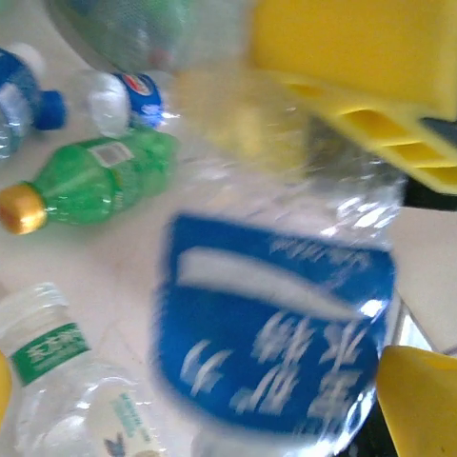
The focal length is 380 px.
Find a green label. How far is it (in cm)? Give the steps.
Location: (60, 345)
Opposite edges: (39, 337), (56, 366)
Apparent span = √((56 - 39)² + (366 - 337)²) = 34 px
True span ≈ 1.8 cm
Depth = focal length · true span / apparent span = 380 · 1.8 / 34 = 20.1 cm
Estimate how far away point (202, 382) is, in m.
0.09
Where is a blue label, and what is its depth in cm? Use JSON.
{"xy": [144, 97], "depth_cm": 33.3}
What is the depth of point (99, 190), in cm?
25.4
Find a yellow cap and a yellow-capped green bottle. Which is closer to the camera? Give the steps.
Yellow cap: pixel (19, 205), depth ≈ 22.2 cm
Yellow-capped green bottle: pixel (91, 180), depth ≈ 25.1 cm
Depths: 22.2 < 25.1
Closer to the camera: yellow cap
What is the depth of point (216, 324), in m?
0.09
